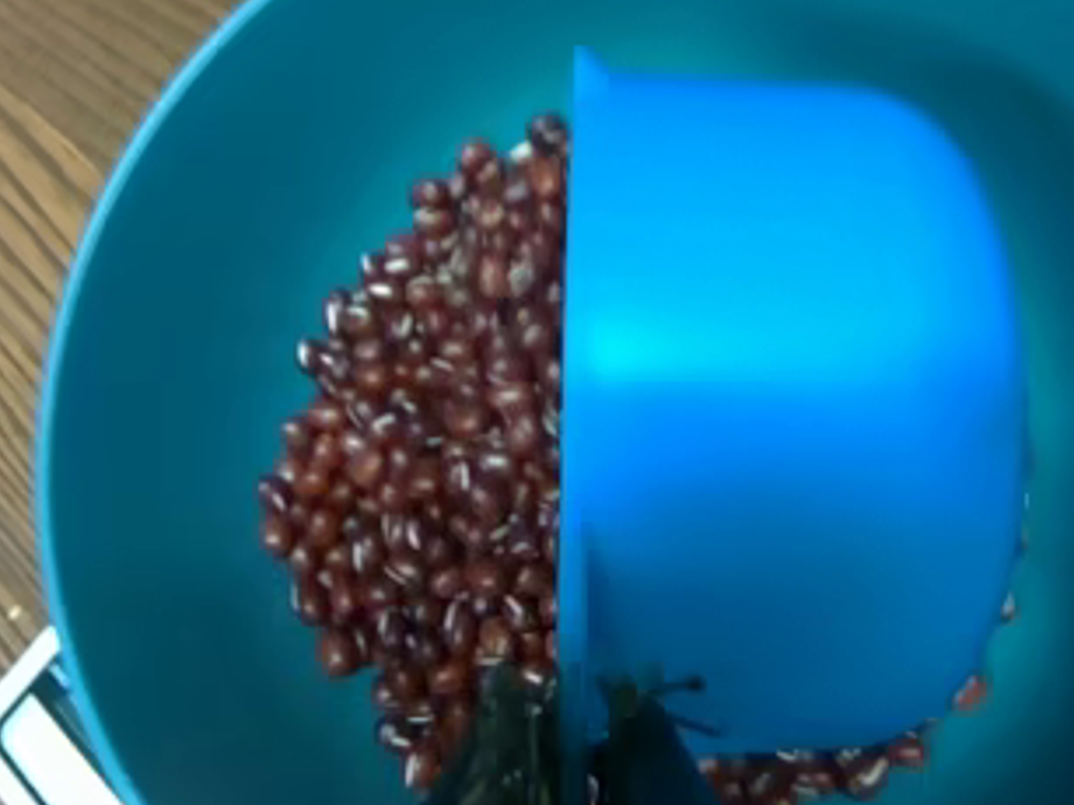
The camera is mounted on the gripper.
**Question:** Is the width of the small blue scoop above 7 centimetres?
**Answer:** no

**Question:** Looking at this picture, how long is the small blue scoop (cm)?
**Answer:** 7.1

